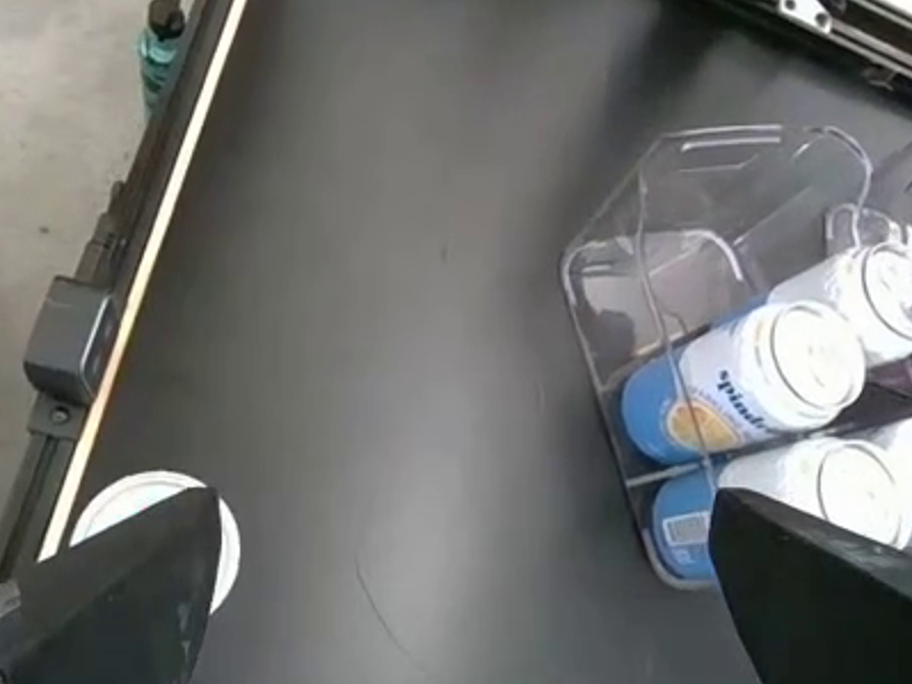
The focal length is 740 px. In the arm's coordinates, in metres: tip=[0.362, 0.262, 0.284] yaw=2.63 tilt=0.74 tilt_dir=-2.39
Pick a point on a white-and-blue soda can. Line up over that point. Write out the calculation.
White-and-blue soda can: at (769, 367)
Going straight down, the gripper lands at: (258, 612)
Offset right in the image: about 0.222 m
Offset up in the image: about 0.111 m
Image right, in the arm's axes = (cos(yaw), sin(yaw)) = (cos(2.63), sin(2.63)) = (-0.872, 0.490)
Image up, in the arm's axes = (-sin(yaw), cos(yaw)) = (-0.490, -0.872)
Move = offset right * image right + offset up * image up = 0.222 * (-0.872, 0.490) + 0.111 * (-0.490, -0.872) = (-0.248, 0.012) m
Goal = tip + move = (0.362, 0.262) + (-0.248, 0.012) = (0.114, 0.274) m
Length of the move = sqrt((-0.248)^2 + 0.012^2) = 0.248 m
Lined up before the move (within 0.02 m)? 0.248 >= 0.02, so no
